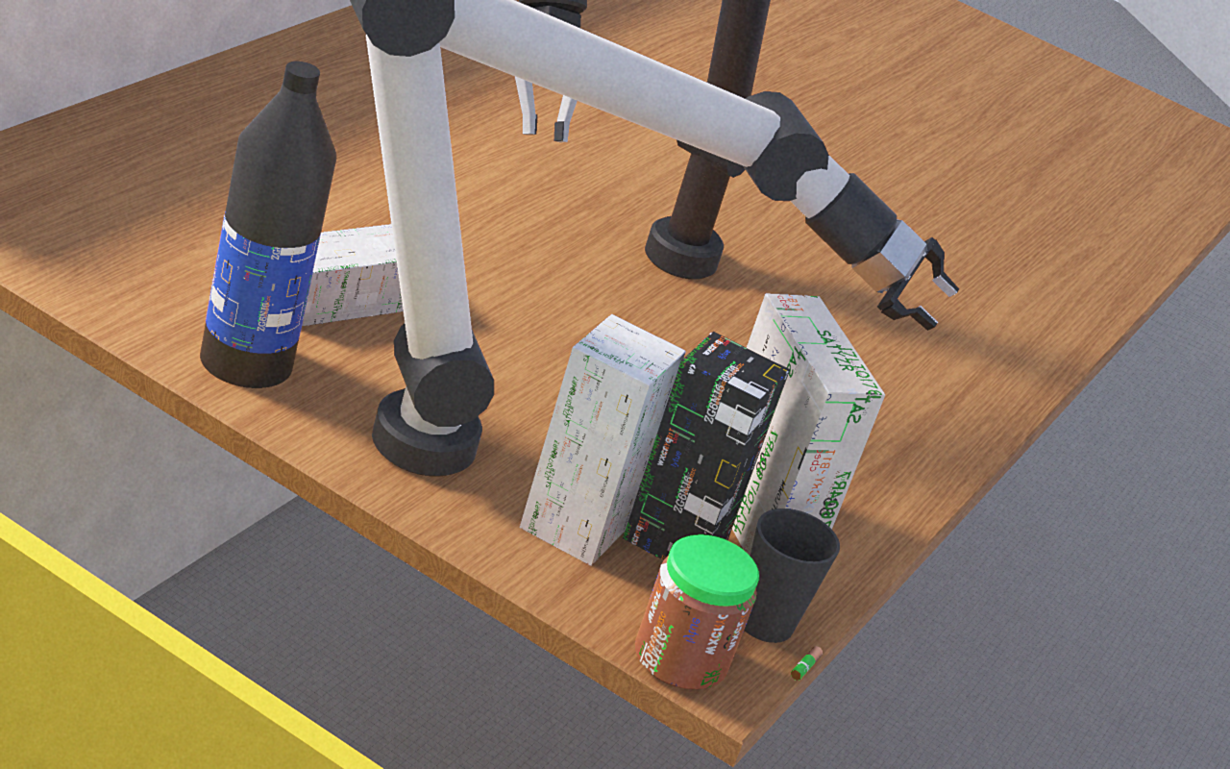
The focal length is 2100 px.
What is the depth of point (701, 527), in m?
1.867
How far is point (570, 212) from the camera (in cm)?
239.4
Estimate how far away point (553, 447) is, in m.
1.832
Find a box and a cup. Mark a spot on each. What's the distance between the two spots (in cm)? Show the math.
Box: pixel (601, 437), depth ≈ 180.5 cm
Cup: pixel (788, 570), depth ≈ 178.8 cm
Offset across the image ≈ 19.5 cm
Depth offset = 180.5 - 178.8 = 1.7 cm
Straight-line distance = √(offset across the image² + depth offset²) = √(19.5² + 1.7²) = 19.6 cm
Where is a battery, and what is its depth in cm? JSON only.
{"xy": [806, 662], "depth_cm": 181.7}
